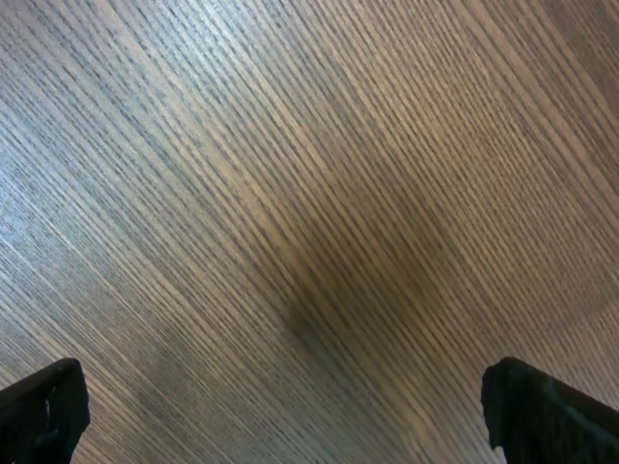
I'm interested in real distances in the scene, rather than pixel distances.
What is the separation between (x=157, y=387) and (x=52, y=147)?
0.094 meters

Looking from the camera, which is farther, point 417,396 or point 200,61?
point 417,396

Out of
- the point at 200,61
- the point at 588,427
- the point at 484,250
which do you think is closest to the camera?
the point at 588,427

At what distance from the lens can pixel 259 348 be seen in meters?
0.156

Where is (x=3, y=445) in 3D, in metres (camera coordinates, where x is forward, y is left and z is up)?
(0.067, 0.051, -0.035)

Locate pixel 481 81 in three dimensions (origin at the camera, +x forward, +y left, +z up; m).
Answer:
(0.144, -0.058, 0.051)

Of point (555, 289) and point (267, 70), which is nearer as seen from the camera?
point (267, 70)

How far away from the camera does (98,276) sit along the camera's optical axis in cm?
14.6

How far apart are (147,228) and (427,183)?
99mm

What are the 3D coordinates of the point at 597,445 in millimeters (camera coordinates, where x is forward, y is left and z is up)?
(66, -44, -33)

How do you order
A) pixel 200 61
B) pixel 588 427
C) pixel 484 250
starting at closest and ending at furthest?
1. pixel 588 427
2. pixel 200 61
3. pixel 484 250

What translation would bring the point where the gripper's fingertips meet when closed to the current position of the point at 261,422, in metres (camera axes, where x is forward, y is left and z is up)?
(0.067, 0.014, -0.040)

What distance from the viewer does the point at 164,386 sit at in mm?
156

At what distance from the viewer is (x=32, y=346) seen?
0.149 m

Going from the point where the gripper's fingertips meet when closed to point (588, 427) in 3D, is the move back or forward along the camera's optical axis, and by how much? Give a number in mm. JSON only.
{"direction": "back", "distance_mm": 27}

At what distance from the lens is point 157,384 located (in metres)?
0.156

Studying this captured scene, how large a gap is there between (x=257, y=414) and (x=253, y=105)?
115mm

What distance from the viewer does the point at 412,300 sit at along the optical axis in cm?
15.7

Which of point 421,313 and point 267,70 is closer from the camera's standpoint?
point 267,70

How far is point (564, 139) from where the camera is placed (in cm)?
15.0

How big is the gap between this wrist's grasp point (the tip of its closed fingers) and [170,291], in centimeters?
7.2

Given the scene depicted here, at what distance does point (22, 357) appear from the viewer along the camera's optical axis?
0.149 m

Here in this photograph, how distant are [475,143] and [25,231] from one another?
16.0 centimetres

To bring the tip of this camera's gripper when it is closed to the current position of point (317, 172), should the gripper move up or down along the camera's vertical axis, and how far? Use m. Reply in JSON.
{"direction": "up", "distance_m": 0.055}

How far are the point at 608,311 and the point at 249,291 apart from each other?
0.138 meters

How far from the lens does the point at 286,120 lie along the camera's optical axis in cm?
14.1

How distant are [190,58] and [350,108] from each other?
0.181ft
